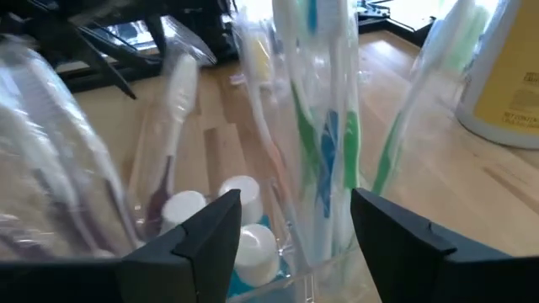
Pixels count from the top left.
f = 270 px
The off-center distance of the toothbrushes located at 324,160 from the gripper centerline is 0.017 m right.
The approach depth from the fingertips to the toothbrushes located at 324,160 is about 0.048 m.
